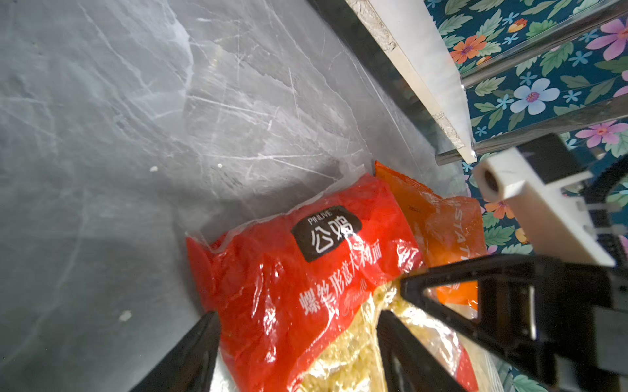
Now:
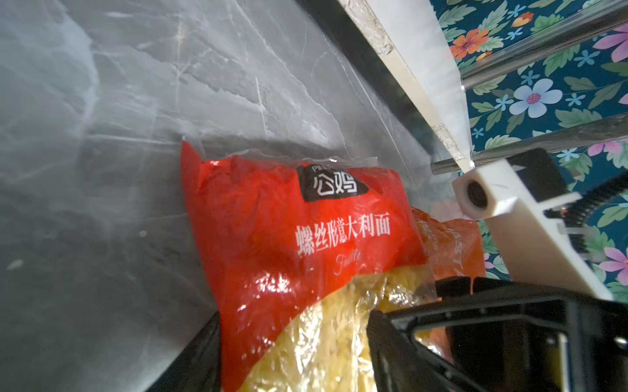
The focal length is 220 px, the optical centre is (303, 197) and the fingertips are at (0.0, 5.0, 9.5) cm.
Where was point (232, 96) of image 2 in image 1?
[273, 79]
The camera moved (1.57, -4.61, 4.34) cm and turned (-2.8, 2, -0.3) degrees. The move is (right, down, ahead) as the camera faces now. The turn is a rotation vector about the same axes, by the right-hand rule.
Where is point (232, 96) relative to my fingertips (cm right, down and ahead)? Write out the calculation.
Same point in image 1: (273, 79)
Lens distortion: small
Without the rotation = (273, 79) rotated by (2.8, -2, 0.3) degrees = (265, 64)
Parallax in x = 265 - 232 = 33 px
Pixels from centre = 265 - 303 = -38 px
Depth = (focal length * move right - pixels from centre * move ahead) / parallax = (220 * 1.57 - (-38) * 4.34) / 33 = (345.4 - (-164.92)) / 33 = 510.32 / 33 = 15.5 cm
Right of the camera ~ -5.1 cm
Down from the camera ~ -6.7 cm
From the fingertips = (right, down, depth) - fingertips = (-5.1, -6.7, 15.5) - (0.0, 5.0, 9.5) = (-5.1, -11.7, 6.0) cm
Would closing now pinch that exact spot? no
